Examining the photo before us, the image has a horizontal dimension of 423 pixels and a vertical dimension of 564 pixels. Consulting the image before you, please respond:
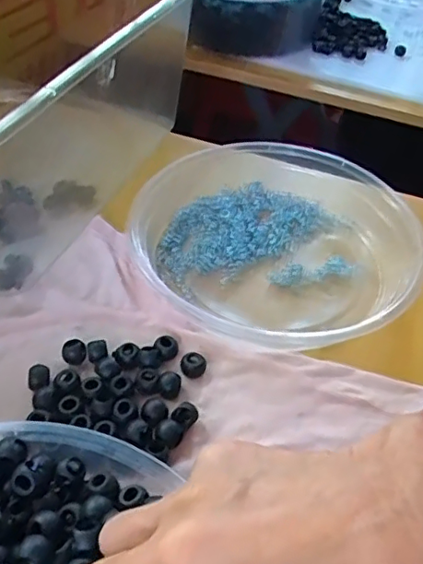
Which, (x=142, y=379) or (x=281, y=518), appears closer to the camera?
(x=281, y=518)

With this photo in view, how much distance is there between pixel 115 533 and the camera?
20.9 centimetres

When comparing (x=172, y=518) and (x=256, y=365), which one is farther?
(x=256, y=365)

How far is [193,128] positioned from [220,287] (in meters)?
0.73

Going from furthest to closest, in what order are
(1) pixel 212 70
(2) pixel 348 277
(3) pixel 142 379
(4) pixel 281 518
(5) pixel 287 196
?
(1) pixel 212 70
(5) pixel 287 196
(2) pixel 348 277
(3) pixel 142 379
(4) pixel 281 518

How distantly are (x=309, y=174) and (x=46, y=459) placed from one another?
30.0cm

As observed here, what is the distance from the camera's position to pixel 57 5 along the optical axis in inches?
30.39

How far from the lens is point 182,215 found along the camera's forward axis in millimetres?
441

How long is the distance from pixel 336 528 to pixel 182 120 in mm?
961

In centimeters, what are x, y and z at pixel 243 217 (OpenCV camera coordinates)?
(2.6, -5.1, 44.0)

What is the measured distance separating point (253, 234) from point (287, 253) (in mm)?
30

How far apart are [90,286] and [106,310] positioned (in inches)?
1.00

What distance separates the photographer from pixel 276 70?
0.74 metres

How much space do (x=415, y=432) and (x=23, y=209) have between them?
33.9cm

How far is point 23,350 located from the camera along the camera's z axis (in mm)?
349

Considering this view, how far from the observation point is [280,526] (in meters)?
0.18

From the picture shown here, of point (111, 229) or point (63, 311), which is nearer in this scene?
point (63, 311)

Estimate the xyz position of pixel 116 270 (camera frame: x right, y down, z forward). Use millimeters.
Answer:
(-68, -8, 398)

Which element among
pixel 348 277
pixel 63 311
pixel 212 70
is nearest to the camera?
pixel 63 311

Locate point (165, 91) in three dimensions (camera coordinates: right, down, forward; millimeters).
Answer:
(-43, -178, 508)

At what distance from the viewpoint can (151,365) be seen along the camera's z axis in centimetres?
33.9

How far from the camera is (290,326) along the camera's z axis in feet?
1.25

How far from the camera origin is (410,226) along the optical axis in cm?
41.4
